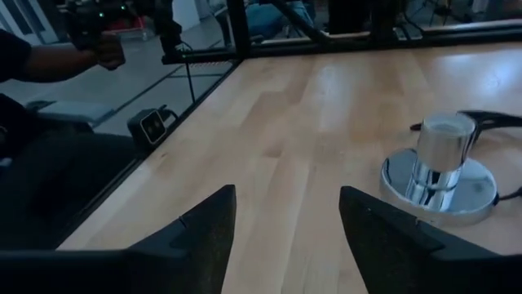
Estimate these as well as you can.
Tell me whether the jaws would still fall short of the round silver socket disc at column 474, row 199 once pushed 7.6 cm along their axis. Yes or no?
Yes
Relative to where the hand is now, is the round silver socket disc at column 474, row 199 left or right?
Aligning the TCP with the round silver socket disc at column 474, row 199 requires a shift to the right.
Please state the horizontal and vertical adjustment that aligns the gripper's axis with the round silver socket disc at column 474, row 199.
In the tool frame, pointing the fingers straight at the round silver socket disc at column 474, row 199 calls for a shift of 17.7 cm right and 7.0 cm down.
